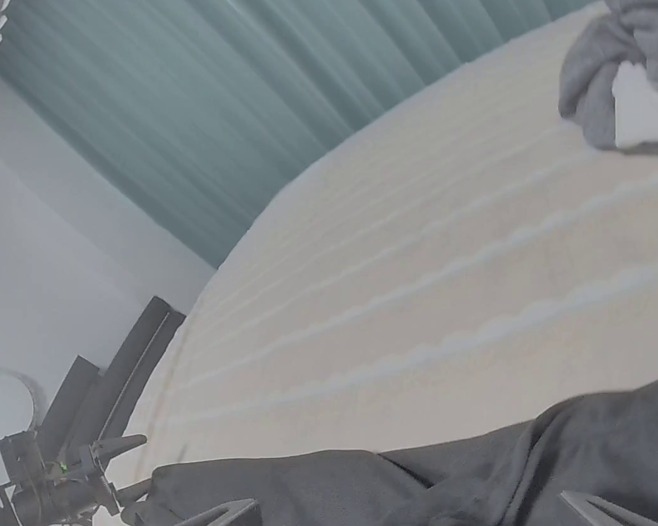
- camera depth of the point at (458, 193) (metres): 0.337
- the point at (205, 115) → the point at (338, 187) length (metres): 1.361
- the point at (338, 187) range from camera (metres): 0.778
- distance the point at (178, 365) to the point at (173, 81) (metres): 1.589
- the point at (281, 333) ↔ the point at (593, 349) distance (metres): 0.356
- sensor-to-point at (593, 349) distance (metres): 0.122
